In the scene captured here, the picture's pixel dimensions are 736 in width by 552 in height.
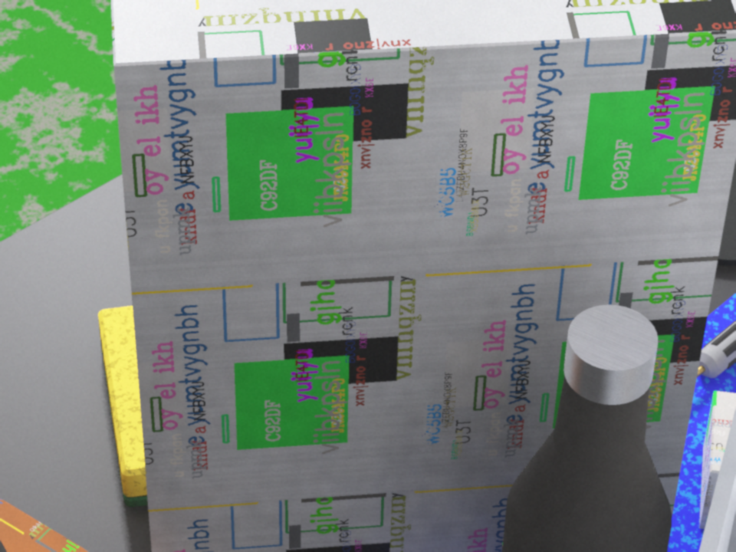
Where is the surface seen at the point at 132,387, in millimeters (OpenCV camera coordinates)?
(-105, 50, 1037)

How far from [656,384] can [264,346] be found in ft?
0.506

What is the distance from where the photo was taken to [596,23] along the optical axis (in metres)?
0.772

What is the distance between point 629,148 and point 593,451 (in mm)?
105

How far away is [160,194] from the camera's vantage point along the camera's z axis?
79.6 cm

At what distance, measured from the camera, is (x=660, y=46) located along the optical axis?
2.533 ft

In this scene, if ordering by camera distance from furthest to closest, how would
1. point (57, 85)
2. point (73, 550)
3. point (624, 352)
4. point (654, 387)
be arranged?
point (57, 85) → point (73, 550) → point (654, 387) → point (624, 352)

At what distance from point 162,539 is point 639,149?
262 millimetres

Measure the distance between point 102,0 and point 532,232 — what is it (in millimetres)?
1704

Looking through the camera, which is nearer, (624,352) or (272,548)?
(624,352)

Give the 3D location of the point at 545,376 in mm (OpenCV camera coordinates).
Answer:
(67, 38, 884)

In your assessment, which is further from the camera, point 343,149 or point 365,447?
point 365,447

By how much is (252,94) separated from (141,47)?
4.0 cm

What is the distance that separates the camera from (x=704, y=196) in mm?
824

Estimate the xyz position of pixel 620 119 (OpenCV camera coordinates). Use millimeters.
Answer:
(86, -53, 793)

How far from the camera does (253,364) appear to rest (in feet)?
2.829

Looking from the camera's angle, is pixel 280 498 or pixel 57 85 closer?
pixel 280 498

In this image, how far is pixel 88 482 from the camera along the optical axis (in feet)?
3.378

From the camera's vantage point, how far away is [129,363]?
1.047 meters

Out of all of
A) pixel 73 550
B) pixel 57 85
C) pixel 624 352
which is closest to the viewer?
pixel 624 352

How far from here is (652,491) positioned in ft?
2.692

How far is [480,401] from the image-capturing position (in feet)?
2.921

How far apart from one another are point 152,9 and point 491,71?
114mm
